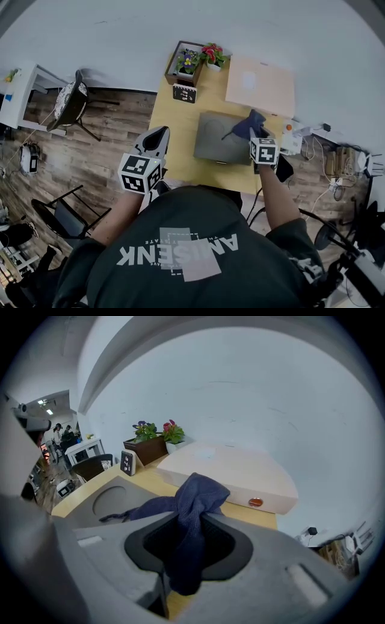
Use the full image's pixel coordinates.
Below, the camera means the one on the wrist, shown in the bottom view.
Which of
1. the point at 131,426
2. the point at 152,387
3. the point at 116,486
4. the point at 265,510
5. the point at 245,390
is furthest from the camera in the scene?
the point at 131,426

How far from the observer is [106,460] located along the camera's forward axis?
81.6cm

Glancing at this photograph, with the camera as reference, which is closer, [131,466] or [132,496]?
[132,496]

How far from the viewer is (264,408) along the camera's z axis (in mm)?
226

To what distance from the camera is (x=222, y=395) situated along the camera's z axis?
0.270 m

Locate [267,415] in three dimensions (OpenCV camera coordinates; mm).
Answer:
(265, -181, 232)

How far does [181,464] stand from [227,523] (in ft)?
0.564

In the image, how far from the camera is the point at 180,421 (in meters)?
0.394

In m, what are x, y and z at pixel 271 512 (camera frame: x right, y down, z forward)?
(0.170, 0.095, 0.143)

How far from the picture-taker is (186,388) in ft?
1.018

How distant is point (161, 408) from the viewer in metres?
0.403

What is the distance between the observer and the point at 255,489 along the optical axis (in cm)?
14.1

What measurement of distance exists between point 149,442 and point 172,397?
241 millimetres

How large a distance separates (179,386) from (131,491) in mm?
435

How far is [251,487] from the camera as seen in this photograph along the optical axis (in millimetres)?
145

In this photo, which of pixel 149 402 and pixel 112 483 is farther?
pixel 149 402

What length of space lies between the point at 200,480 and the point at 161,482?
6.97 inches
